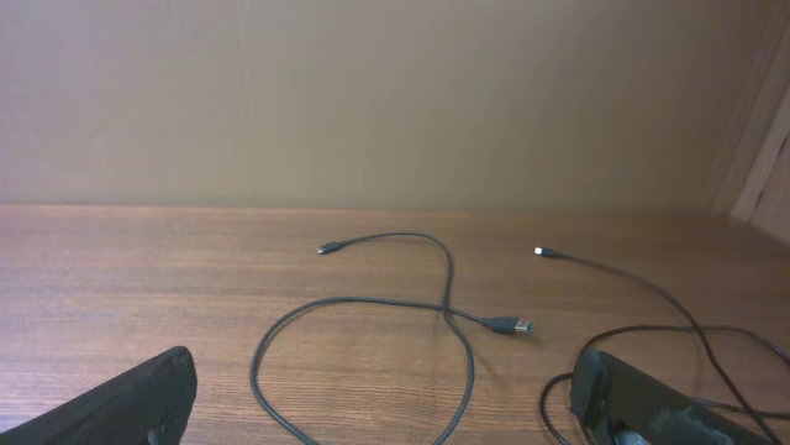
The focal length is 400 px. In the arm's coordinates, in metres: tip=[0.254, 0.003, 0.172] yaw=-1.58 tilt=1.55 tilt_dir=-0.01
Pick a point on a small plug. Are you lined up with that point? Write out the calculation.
Small plug: at (506, 325)
Where the gripper would land if lowered straight down: below the picture
Gap right in the picture ~ 0.109 m
Gap up in the picture ~ 0.228 m
Picture right, in the arm's axes = (cos(yaw), sin(yaw)) = (cos(-1.58), sin(-1.58)) = (-0.009, -1.000)
Picture up, in the arm's axes = (-sin(yaw), cos(yaw)) = (1.000, -0.009)
Move = gap right * picture right + gap up * picture up = 0.109 * (-0.009, -1.000) + 0.228 * (1.000, -0.009) = (0.227, -0.111) m
Goal = tip + move = (0.254, 0.003) + (0.227, -0.111) = (0.481, -0.108) m
Length of the move = sqrt(0.227**2 + (-0.111)**2) = 0.253 m
Lined up (within 0.02 m)? 0.253 >= 0.02, so no
